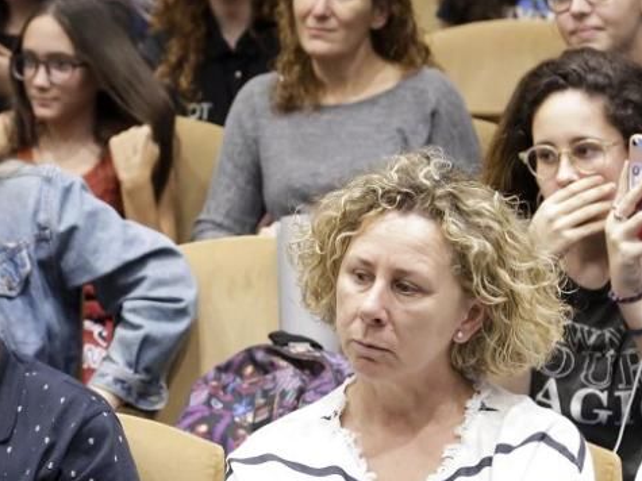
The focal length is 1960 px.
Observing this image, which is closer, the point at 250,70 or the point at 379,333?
the point at 379,333

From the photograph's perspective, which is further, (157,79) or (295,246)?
(157,79)

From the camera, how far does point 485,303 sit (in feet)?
8.24

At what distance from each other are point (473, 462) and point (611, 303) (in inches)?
26.3

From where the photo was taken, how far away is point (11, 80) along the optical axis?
14.0 feet

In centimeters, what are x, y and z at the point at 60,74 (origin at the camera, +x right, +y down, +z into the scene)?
(-53, -33, 396)

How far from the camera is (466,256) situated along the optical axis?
249 cm

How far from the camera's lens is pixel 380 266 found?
2.49 meters

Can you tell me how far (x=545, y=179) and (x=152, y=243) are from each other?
2.21ft

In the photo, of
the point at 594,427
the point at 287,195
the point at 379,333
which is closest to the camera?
the point at 379,333

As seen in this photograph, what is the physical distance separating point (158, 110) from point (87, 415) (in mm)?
1470

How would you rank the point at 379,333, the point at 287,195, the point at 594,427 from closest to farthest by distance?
the point at 379,333, the point at 594,427, the point at 287,195

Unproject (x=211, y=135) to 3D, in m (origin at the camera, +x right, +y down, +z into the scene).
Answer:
(-0.24, -0.23, 4.25)

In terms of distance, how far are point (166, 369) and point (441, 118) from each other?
96 cm

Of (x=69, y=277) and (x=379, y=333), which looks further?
(x=69, y=277)

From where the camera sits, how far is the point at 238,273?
3399 millimetres

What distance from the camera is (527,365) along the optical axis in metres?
2.54

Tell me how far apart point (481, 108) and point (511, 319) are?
2.01m

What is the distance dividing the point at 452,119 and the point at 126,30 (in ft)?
2.34

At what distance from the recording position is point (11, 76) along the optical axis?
13.6ft

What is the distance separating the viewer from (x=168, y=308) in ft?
10.7

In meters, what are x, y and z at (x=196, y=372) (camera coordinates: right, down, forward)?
(-0.21, 0.23, 3.37)

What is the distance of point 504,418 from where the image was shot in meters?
2.51
